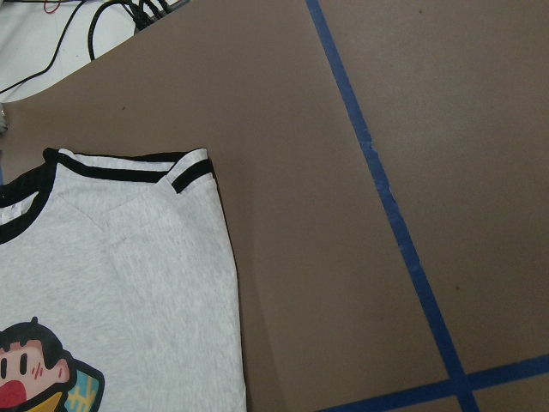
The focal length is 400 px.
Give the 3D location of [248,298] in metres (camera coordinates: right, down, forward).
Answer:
(-0.022, 0.076, 0.320)

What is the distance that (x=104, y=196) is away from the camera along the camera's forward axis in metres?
0.39

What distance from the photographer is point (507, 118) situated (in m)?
0.28

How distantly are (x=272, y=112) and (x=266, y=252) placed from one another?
0.12m

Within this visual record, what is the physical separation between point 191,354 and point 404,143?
0.774 ft

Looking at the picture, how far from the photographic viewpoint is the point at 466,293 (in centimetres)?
26.6

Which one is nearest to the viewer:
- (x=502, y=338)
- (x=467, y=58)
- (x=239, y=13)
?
(x=502, y=338)

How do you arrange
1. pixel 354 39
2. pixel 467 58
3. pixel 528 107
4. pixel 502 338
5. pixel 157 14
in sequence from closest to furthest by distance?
pixel 502 338, pixel 528 107, pixel 467 58, pixel 354 39, pixel 157 14

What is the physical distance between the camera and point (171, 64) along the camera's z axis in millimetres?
405

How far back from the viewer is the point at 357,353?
0.28 meters

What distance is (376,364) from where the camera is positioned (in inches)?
10.88

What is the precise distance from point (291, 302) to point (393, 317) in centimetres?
7.6

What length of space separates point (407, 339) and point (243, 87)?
0.25 meters

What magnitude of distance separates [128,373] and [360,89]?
0.31 metres

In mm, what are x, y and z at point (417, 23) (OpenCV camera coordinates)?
(115, -146, 320)

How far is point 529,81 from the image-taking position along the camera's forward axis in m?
0.28

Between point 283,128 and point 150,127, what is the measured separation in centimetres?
14.3

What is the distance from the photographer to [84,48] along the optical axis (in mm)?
618

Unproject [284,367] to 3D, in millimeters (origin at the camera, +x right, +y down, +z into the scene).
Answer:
(7, 123, 299)

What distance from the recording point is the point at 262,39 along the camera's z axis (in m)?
0.37

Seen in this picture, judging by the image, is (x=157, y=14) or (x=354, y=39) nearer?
(x=354, y=39)

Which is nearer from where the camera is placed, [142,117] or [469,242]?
[469,242]
